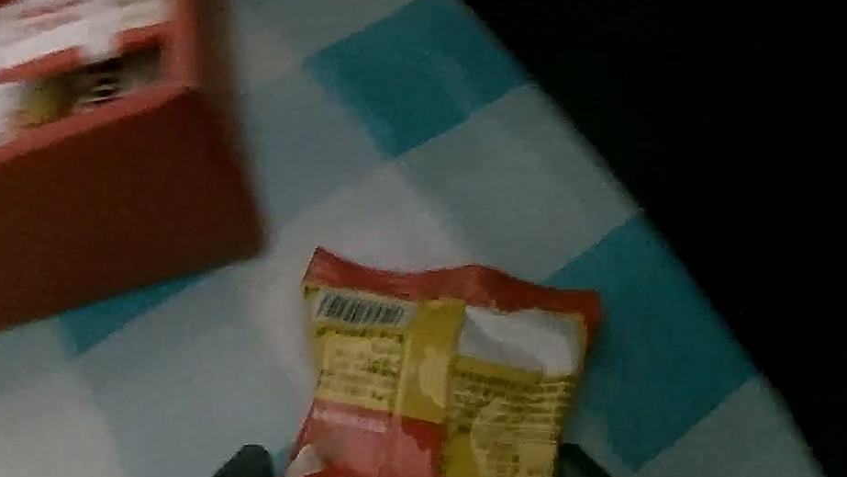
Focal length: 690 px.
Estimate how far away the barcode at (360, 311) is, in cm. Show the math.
Real size ≈ 2.0 cm
Edges: (319, 305), (405, 318)
Size in the image = √((405 - 319)² + (318 - 305)²) = 87 px
Distance = focal length × real size / size in the image = 690 × 2.0 / 87 = 15.9 cm
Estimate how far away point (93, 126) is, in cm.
12.3
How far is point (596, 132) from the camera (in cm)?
19.0
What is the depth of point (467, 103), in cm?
20.0
